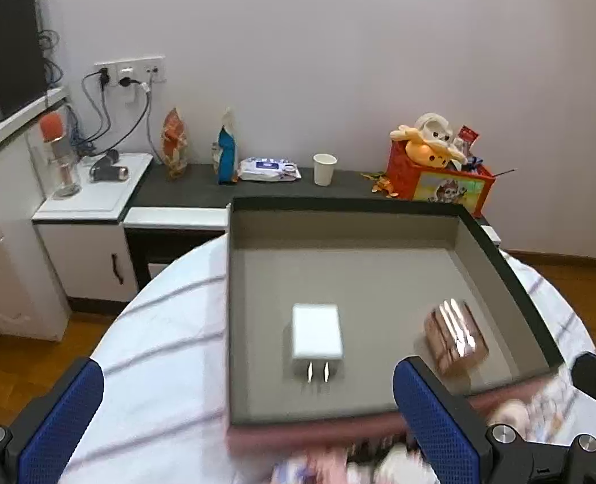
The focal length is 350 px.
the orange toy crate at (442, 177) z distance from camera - 101.6 cm
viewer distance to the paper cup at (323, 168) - 109.3 cm
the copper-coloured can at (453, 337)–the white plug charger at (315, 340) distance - 11.5 cm
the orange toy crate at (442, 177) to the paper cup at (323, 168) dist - 37.7 cm
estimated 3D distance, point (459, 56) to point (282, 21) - 60.7 cm
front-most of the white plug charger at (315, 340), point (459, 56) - The white plug charger at (315, 340)
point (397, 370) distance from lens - 10.9 cm
